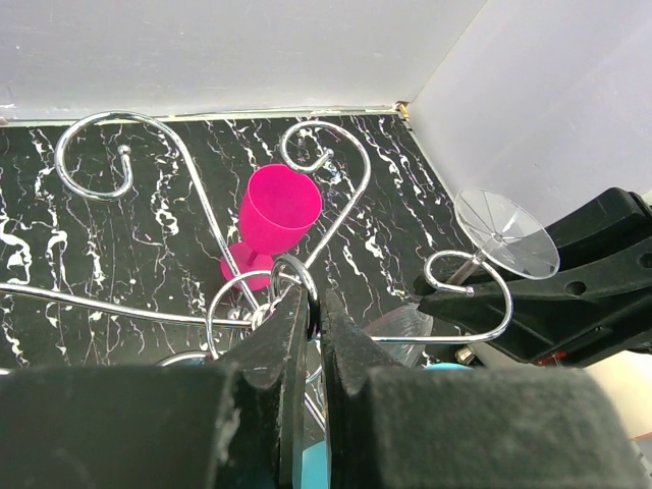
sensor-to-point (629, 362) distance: 41.4 centimetres
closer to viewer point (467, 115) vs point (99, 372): point (99, 372)
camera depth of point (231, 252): 53.8 centimetres
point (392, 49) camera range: 74.7 centimetres
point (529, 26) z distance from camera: 66.2 centimetres
